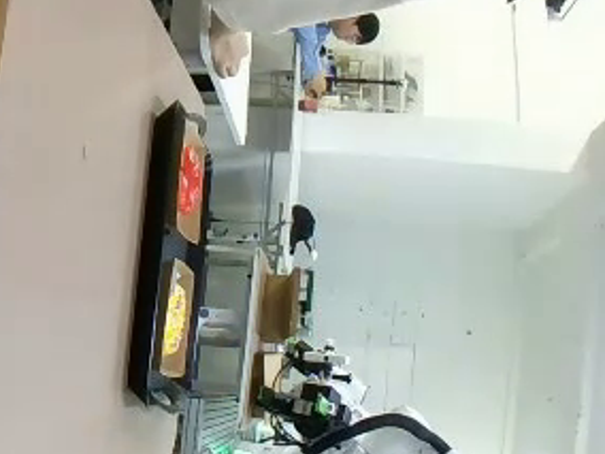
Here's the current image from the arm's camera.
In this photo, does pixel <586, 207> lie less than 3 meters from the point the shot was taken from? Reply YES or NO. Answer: NO
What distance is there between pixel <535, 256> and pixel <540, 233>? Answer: 0.15 meters
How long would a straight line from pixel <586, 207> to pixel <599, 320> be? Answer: 0.73 meters
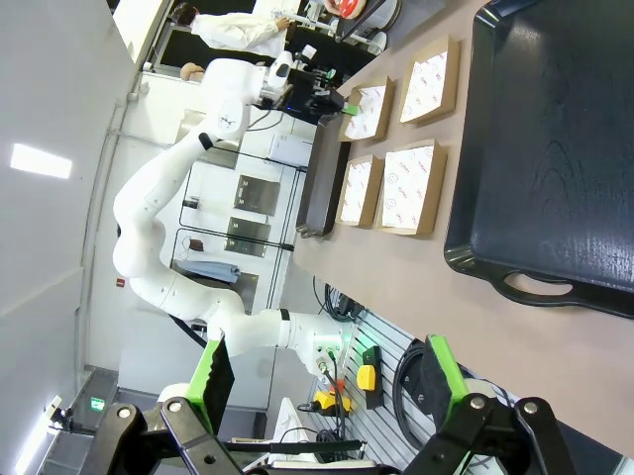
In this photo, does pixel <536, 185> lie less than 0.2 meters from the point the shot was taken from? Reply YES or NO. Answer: NO
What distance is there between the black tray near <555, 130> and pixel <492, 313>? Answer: 0.21 meters
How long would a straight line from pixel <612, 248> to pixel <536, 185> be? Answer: 0.12 meters
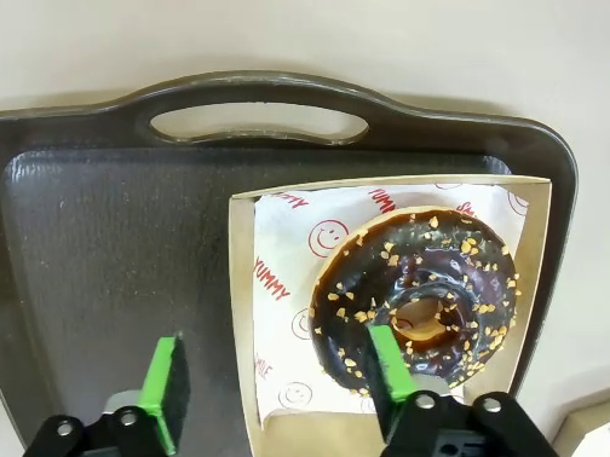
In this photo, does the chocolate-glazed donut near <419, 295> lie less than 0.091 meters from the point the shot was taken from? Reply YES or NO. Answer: NO
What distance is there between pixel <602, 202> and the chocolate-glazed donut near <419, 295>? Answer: 0.15 meters
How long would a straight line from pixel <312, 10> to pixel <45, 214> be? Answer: 0.15 meters
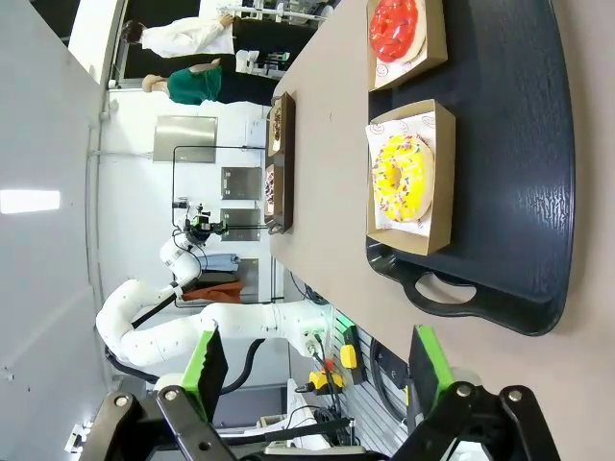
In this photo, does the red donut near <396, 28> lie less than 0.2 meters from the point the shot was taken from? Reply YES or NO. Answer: NO
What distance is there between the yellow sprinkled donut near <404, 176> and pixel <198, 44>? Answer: 2.08 meters
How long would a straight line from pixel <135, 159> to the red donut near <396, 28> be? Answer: 3.92 meters
